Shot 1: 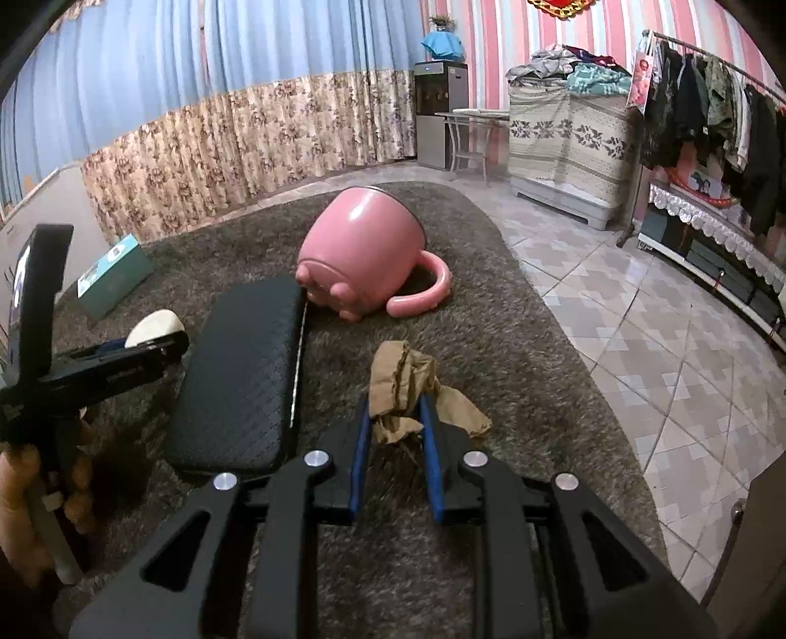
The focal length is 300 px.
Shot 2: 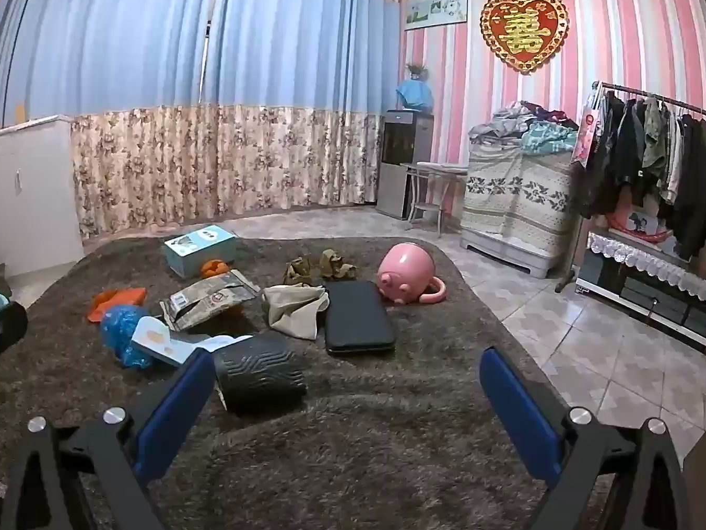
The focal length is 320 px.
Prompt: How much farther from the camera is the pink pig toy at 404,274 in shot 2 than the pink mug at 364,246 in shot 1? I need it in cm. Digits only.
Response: 27.1

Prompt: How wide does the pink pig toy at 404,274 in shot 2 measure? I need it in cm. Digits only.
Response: 9.1

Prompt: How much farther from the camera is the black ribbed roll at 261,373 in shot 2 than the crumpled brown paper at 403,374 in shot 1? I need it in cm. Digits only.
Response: 13.8

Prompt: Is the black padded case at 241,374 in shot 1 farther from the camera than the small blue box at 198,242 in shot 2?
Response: No

